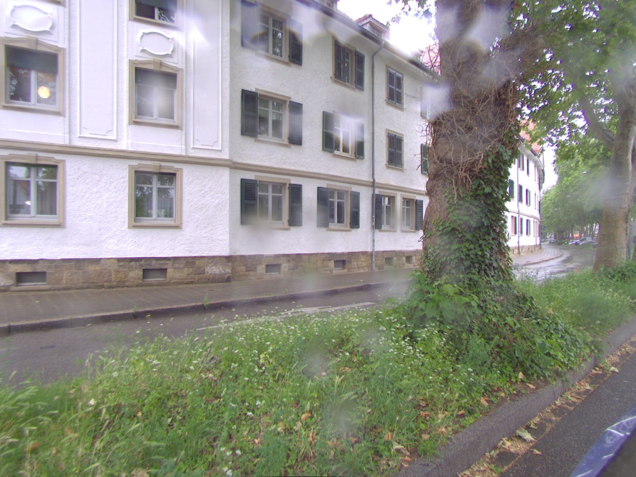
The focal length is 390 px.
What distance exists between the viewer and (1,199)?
1002 cm

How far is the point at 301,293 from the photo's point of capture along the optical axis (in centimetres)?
1107

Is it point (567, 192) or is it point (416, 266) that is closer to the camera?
point (416, 266)

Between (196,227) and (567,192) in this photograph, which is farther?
(567,192)

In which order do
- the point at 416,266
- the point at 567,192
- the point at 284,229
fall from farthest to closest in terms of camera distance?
the point at 567,192
the point at 284,229
the point at 416,266

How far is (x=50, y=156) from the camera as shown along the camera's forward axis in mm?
10493

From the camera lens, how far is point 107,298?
9333mm

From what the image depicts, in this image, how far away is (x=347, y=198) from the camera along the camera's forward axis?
16.8 meters

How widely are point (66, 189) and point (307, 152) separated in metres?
8.13

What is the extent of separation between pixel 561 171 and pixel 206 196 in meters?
73.0

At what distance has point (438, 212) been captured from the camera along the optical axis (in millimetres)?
5044

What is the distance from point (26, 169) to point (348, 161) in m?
11.2

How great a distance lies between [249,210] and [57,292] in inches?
238

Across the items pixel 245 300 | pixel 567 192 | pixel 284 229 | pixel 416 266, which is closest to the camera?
pixel 416 266

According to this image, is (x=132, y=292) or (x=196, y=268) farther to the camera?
(x=196, y=268)

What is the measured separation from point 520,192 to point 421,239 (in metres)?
35.4

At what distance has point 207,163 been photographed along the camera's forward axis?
12.4 meters

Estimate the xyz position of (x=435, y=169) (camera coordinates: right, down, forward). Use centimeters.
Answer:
(149, -84, 505)

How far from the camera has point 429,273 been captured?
16.3ft

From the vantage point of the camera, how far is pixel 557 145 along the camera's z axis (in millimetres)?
20320

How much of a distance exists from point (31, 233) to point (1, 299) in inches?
77.8

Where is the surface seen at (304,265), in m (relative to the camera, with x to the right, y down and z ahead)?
(-0.51, 0.96, 14.83)

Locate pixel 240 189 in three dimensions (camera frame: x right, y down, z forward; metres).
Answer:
(-2.64, -1.59, 13.28)
